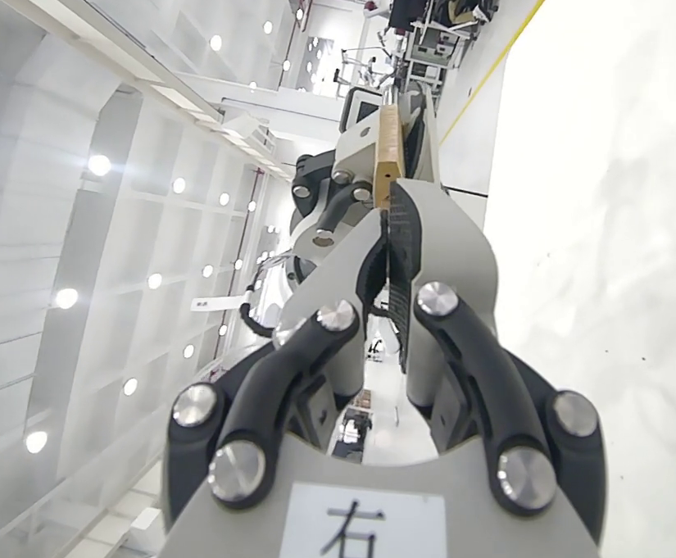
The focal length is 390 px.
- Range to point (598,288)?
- 289 mm.
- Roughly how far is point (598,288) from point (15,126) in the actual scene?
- 3989 mm.
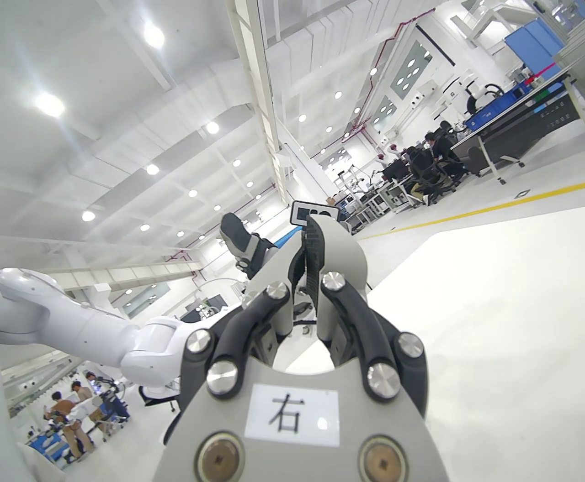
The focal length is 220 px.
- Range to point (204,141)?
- 4181 mm.
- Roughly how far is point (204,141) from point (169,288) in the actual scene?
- 4287 mm.
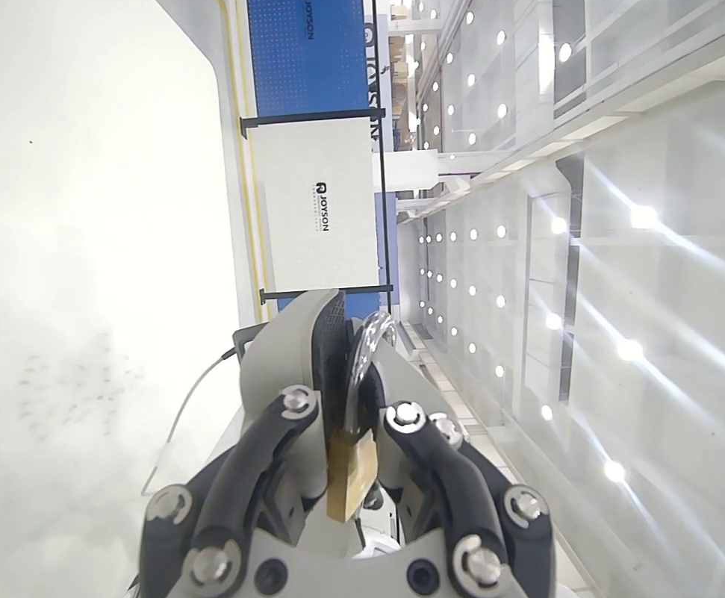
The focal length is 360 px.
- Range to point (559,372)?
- 5580 mm.
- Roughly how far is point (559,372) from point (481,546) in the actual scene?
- 6438 mm.
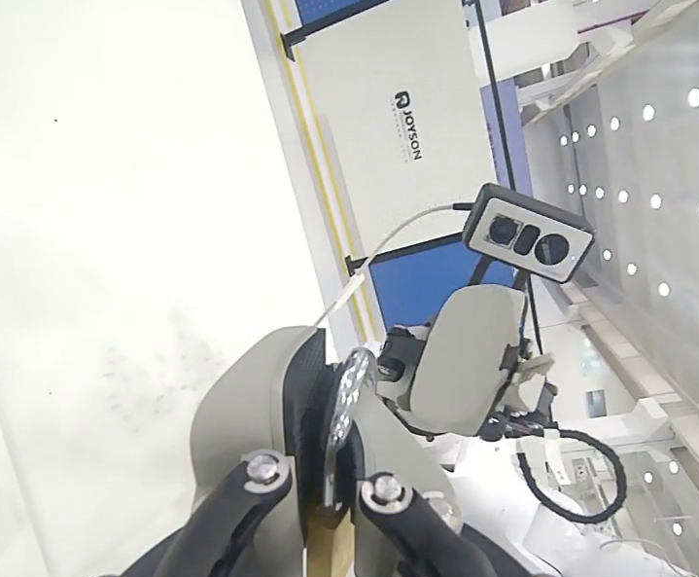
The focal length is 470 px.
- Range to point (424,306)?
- 3359 mm.
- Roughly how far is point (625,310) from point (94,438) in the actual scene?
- 8406 mm.
